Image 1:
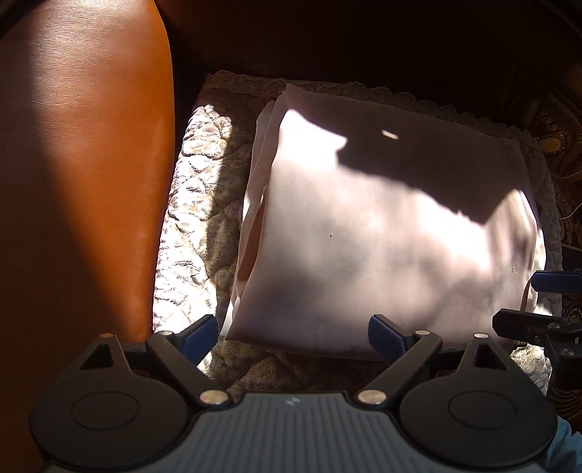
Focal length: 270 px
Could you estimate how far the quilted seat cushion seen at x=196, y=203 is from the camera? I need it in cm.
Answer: 24.8
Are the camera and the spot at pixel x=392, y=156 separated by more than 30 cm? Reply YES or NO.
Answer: NO
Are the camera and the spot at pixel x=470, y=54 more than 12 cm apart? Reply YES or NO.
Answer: YES
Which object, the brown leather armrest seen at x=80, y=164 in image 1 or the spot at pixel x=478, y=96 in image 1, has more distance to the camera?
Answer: spot at pixel x=478, y=96 in image 1
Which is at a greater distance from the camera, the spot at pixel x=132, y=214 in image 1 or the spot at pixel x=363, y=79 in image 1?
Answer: spot at pixel x=363, y=79 in image 1
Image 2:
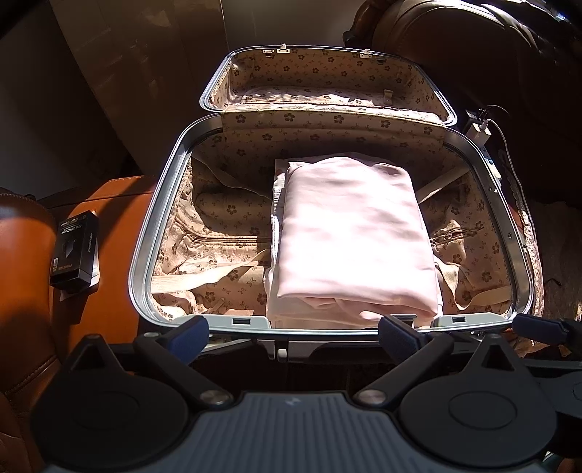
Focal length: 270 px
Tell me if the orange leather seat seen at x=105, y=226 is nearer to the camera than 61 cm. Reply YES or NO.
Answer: YES
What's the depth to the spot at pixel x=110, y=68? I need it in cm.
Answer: 60.4
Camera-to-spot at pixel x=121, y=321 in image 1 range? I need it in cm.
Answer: 20.2
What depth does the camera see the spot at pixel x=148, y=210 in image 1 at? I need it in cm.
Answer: 23.8
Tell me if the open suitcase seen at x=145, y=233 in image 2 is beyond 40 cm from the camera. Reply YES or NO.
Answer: NO
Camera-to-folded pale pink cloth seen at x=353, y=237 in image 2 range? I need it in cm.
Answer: 32.8
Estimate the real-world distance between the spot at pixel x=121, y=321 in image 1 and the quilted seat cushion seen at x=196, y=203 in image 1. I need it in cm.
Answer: 13.5
